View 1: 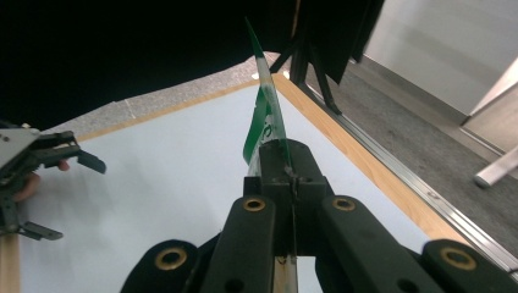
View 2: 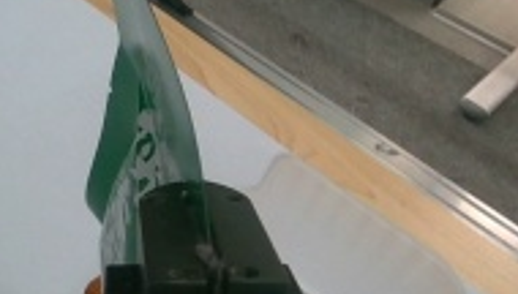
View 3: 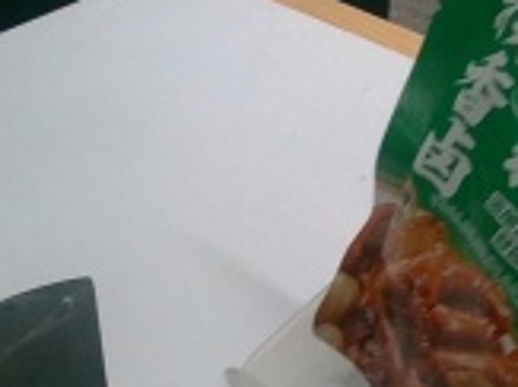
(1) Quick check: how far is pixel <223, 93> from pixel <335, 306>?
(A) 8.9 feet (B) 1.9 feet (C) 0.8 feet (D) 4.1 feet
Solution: (C)
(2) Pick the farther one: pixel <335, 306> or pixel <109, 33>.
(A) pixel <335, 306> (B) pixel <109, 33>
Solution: (B)
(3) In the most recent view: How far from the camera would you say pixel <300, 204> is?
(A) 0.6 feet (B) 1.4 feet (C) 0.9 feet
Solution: (B)
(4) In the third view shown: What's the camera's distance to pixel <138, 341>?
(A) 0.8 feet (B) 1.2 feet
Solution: (B)
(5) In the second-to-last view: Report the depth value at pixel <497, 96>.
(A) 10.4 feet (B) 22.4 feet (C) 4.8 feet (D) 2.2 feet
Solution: (C)
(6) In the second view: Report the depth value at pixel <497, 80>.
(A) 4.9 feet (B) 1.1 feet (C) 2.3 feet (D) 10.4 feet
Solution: (A)
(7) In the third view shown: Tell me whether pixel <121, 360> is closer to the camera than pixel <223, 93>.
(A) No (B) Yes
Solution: (B)
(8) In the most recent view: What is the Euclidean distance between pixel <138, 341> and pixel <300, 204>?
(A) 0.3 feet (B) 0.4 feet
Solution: (B)
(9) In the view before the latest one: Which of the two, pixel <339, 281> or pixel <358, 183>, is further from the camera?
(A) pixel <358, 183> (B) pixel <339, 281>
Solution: (A)
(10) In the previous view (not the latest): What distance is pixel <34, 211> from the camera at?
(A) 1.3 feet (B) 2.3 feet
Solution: (A)
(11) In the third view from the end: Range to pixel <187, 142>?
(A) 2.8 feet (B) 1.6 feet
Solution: (B)
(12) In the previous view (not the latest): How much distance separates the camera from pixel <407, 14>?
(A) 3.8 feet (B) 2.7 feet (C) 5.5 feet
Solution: (C)
